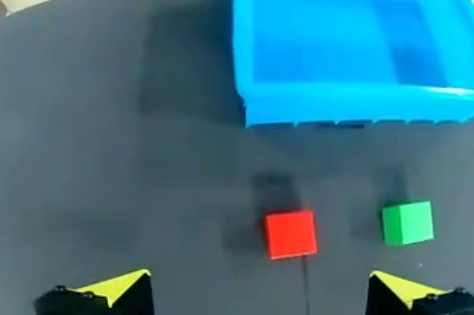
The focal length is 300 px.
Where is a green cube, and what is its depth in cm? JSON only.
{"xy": [408, 223], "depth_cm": 19.4}
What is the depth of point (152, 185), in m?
0.218
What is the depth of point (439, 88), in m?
0.171
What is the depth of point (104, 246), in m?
0.205
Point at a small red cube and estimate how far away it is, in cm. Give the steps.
Location: (291, 230)
Endpoints: (268, 237), (314, 231)
Size in pixels = √((314 − 268)² + (237 − 231)²) = 46 px
Actual size ≈ 3.1 cm
Depth = focal length × actual size / size in pixels = 300 × 3.1 / 46 = 20.2 cm
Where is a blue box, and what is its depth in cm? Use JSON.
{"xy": [356, 31], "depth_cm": 25.5}
